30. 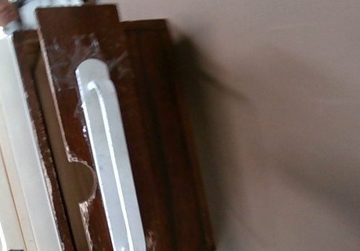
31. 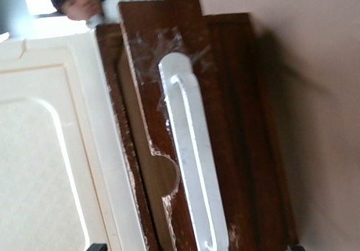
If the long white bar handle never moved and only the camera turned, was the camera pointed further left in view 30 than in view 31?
no
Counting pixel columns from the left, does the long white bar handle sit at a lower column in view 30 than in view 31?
yes
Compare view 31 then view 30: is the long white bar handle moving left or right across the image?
left
